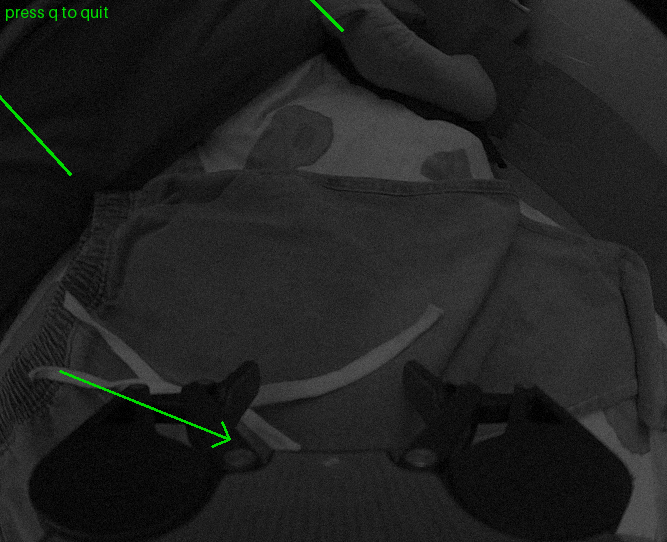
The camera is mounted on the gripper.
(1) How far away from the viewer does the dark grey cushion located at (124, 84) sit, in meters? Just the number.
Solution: 0.179
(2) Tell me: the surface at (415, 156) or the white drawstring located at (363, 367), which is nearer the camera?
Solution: white drawstring located at (363, 367)
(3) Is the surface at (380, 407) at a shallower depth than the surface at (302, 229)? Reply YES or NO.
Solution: YES.
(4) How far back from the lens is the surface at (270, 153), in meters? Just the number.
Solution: 0.265
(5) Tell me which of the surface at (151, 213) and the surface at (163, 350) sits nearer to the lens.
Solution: surface at (163, 350)
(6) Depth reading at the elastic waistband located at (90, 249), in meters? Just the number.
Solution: 0.200
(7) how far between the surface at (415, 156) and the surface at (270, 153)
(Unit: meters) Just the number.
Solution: 0.143
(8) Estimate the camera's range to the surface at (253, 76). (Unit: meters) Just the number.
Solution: 0.250
